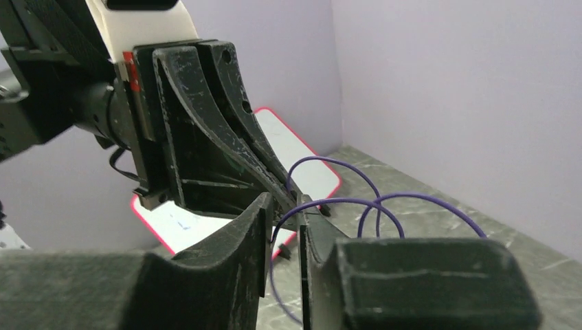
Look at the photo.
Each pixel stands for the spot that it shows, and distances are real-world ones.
| the spot at pixel <405, 41> / the spot at pixel <119, 186> distance | 740 millimetres |
| viewer distance to the spot at pixel <341, 180> | 795 millimetres |
| estimated depth of the spot at pixel <240, 278> | 85 millimetres |
| nearest pick (the spot at pixel <407, 110>, the spot at pixel <385, 139>) | the spot at pixel <407, 110> |
